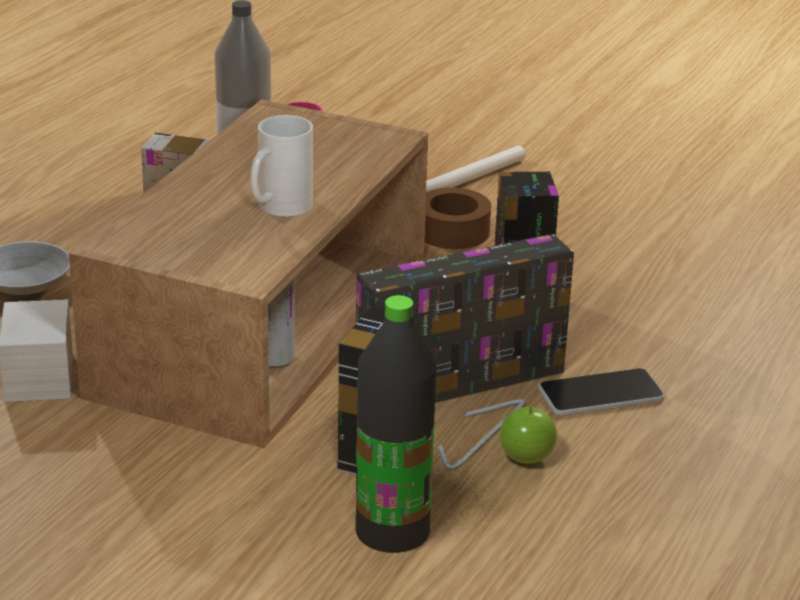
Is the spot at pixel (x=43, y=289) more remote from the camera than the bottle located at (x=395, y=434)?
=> Yes
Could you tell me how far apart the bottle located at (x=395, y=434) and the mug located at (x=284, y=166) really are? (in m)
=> 0.46 m
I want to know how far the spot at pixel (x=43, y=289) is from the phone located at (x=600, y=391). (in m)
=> 0.81 m
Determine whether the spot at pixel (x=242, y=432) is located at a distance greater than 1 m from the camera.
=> Yes
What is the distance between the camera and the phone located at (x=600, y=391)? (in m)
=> 2.31 m
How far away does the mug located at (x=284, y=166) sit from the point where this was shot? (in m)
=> 2.24 m
